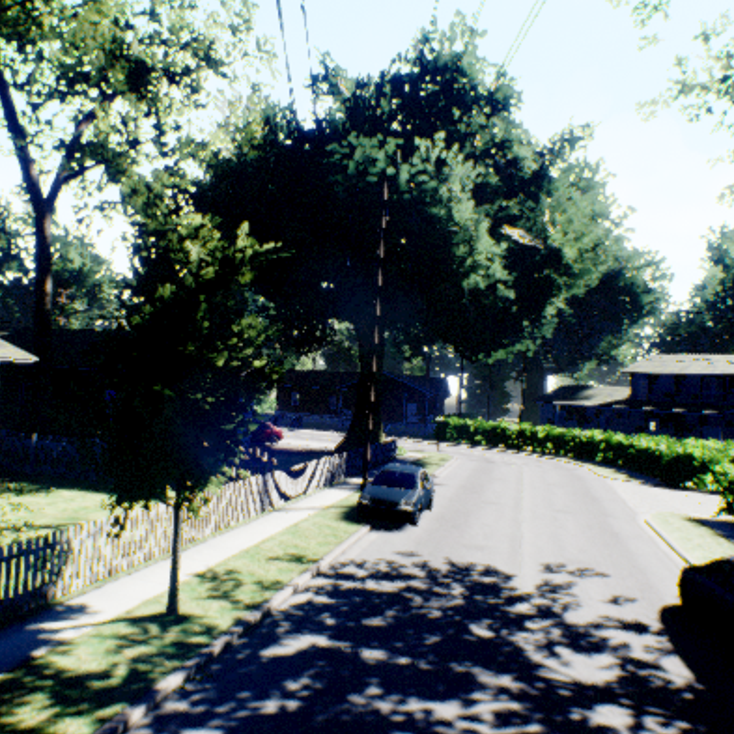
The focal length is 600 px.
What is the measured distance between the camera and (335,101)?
3915cm

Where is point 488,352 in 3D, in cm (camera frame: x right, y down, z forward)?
(807, -100, 4122)

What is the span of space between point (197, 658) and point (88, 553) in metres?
3.96

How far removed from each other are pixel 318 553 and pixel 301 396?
6110cm

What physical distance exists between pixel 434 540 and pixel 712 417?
163ft

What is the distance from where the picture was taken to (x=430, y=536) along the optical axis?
18.0m

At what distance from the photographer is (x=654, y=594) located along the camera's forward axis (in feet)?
46.5

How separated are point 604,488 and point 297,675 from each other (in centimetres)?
2707

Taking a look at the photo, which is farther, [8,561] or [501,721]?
[8,561]

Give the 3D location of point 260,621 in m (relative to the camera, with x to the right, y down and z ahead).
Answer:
(-1.91, 4.51, 10.46)

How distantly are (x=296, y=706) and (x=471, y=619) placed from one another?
4.76 m

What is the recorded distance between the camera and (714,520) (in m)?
24.5

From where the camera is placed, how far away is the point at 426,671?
912 centimetres

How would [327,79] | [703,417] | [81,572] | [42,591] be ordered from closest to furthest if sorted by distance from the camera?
[42,591] → [81,572] → [327,79] → [703,417]

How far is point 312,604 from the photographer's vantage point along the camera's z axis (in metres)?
11.5

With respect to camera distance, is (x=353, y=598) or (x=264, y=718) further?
(x=353, y=598)

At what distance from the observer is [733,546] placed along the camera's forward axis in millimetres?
19769

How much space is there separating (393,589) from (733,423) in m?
53.8

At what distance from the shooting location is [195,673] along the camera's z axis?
833 cm

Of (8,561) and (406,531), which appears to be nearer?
(8,561)

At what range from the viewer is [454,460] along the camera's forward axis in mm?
41136

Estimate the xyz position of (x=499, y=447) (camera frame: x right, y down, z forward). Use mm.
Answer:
(11665, 7192, 54478)

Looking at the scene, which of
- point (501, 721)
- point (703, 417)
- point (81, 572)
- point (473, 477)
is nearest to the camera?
point (501, 721)
